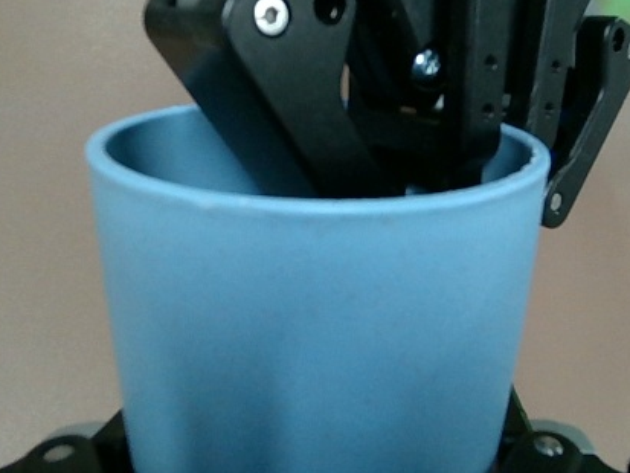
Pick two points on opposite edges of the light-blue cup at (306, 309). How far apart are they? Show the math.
Physical span ≈ 7.0 cm
Edge pixels: (109, 309), (525, 309)
Apparent span = 525 − 109 = 416 px
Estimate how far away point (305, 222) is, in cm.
7.5
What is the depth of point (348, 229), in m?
0.076
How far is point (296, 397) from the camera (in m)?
0.082
